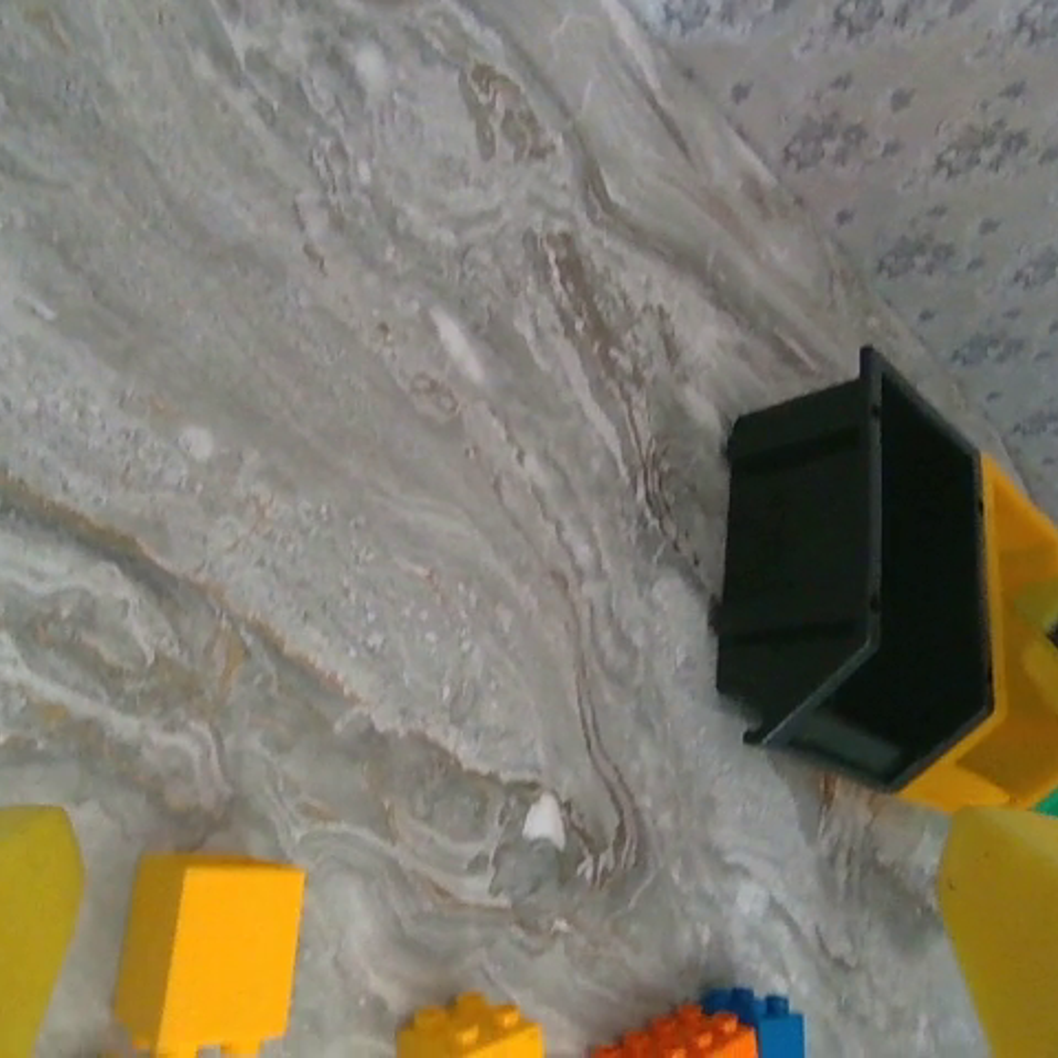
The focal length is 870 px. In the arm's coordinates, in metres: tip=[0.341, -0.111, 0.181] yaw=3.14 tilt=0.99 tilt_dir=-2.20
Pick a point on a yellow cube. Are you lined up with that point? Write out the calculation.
Yellow cube: at (212, 920)
Spot straight below the gripper: (59, 821)
Offset right in the image ≈ 0.028 m
Offset up in the image ≈ -0.022 m
Image right, in the arm's axes = (cos(yaw), sin(yaw)) = (cos(3.14), sin(3.14)) = (-1.000, 0.002)
Image up, in the arm's axes = (-sin(yaw), cos(yaw)) = (-0.002, -1.000)
Move = offset right · image right + offset up · image up = 0.028 · (-1.000, 0.002) + (-0.022) · (-0.002, -1.000) = (-0.028, 0.022) m
New position = tip + move = (0.341, -0.111) + (-0.028, 0.022) = (0.313, -0.089) m
Length of the move = √((-0.028)² + 0.022²) = 0.036 m
Lined up (within 0.02 m)? 0.036 ≥ 0.02, so no
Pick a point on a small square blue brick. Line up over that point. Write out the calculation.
Small square blue brick: at (765, 1015)
Spot straight below the gripper: (59, 821)
Offset right in the image ≈ 0.258 m
Offset up in the image ≈ -0.077 m
Image right, in the arm's axes = (cos(yaw), sin(yaw)) = (cos(3.14), sin(3.14)) = (-1.000, 0.002)
Image up, in the arm's axes = (-sin(yaw), cos(yaw)) = (-0.002, -1.000)
Move = offset right · image right + offset up · image up = 0.258 · (-1.000, 0.002) + (-0.077) · (-0.002, -1.000) = (-0.258, 0.078) m
New position = tip + move = (0.341, -0.111) + (-0.258, 0.078) = (0.083, -0.033) m
Length of the move = √((-0.258)² + 0.078²) = 0.270 m
Lined up already (within 0.02 m)? 0.270 ≥ 0.02, so no
